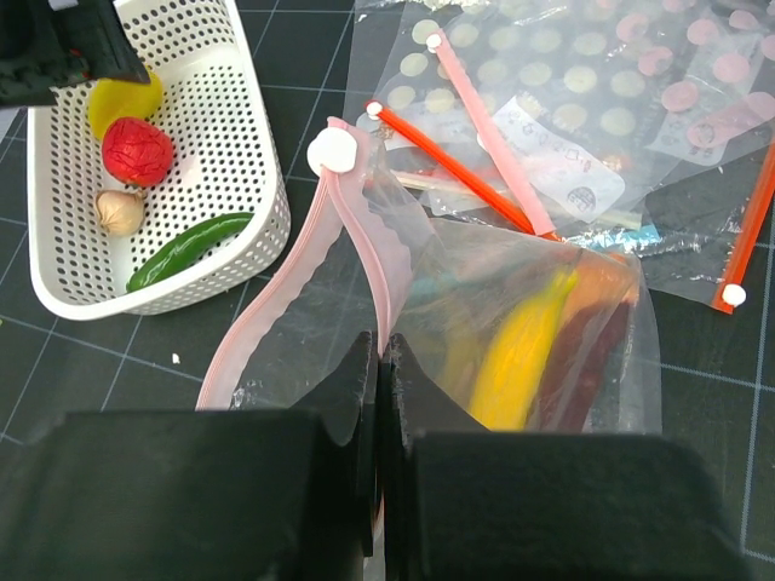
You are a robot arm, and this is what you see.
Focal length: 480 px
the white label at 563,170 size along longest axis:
5 in
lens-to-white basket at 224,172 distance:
19 in
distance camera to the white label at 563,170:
16 in
